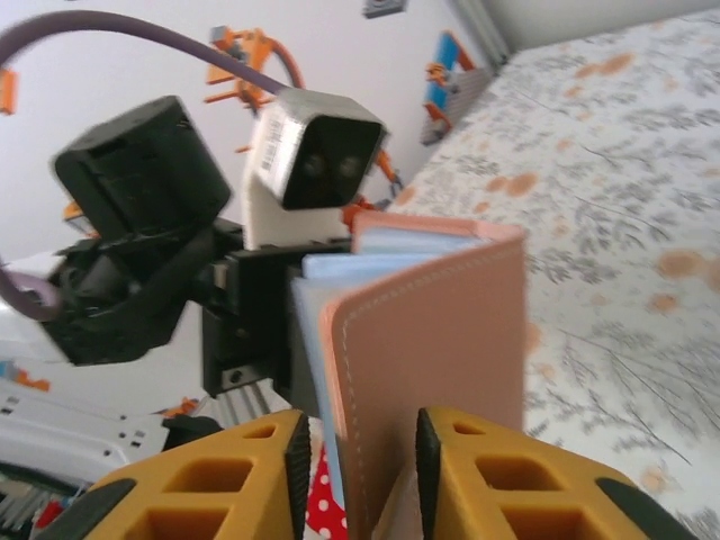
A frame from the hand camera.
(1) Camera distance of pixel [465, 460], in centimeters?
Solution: ~6.9 cm
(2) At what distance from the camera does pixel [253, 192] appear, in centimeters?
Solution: ~18.6 cm
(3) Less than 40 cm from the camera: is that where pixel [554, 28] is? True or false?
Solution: false
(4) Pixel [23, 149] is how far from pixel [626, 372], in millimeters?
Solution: ~724 mm
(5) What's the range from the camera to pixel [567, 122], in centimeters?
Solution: ~55.5 cm
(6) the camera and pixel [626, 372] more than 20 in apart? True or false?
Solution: false
